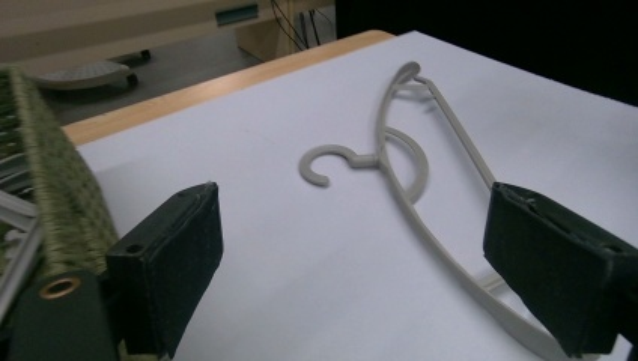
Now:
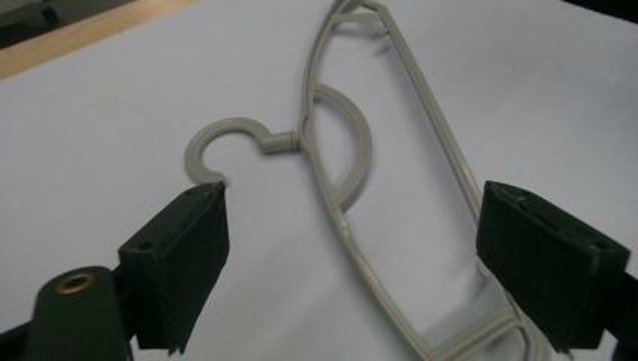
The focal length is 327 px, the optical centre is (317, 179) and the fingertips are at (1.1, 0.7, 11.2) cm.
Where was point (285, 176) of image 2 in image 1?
[368, 183]
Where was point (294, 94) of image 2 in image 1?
[369, 133]
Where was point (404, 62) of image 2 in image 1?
[447, 116]
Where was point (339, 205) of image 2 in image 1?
[409, 199]
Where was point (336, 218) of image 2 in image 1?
[408, 207]
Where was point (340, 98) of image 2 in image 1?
[404, 136]
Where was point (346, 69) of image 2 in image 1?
[404, 121]
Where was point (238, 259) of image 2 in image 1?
[335, 236]
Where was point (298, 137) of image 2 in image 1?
[378, 158]
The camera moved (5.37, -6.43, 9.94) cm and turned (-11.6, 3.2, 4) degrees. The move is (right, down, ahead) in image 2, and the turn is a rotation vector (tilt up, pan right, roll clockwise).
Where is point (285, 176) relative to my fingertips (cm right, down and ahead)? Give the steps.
Match in image 1: (368, 183)
Lens distortion: small
Corrected for the turn = (368, 183) rotated by (11.6, -3.2, -4) degrees = (348, 113)
Disparity in x = 348 - 285 = 63 px
Pixels from centre = 348 - 317 = 31 px
Depth = (focal length * move right - pixels from centre * move ahead) / disparity = (327 * 5.37 - 31 * 9.94) / 63 = (1755.99 - 308.14) / 63 = 1447.85 / 63 = 23.0 cm
Right of the camera = (x - centre x) * depth / focal length = (285 - 317) * 23.0 / 327 = -2.3 cm
Down from the camera = (y - centre y) * depth / focal length = (176 - 179) * 23.0 / 327 = -0.2 cm
Offset = (right, down, depth) - fingertips = (-2.3, -0.2, 23.0) - (1.1, 0.7, 11.2) = (-3.4, -0.9, 11.8) cm
Is that point where the fingertips would close? no
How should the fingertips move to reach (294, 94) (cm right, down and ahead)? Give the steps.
Match in image 1: (369, 133)
Lens distortion: small
Corrected for the turn = (369, 133) rotated by (11.6, -3.2, -4) degrees = (347, 60)
Disparity in x = 347 - 294 = 53 px
Pixels from centre = 347 - 317 = 30 px
Depth = (focal length * move right - pixels from centre * move ahead) / disparity = (327 * 5.37 - 30 * 9.94) / 53 = (1755.99 - 298.2) / 53 = 1457.79 / 53 = 27.5 cm
Right of the camera = (x - centre x) * depth / focal length = (294 - 317) * 27.5 / 327 = -1.9 cm
Down from the camera = (y - centre y) * depth / focal length = (94 - 179) * 27.5 / 327 = -7.1 cm
Offset = (right, down, depth) - fingertips = (-1.9, -7.1, 27.5) - (1.1, 0.7, 11.2) = (-3.0, -7.8, 16.3) cm
Is that point where the fingertips would close? no
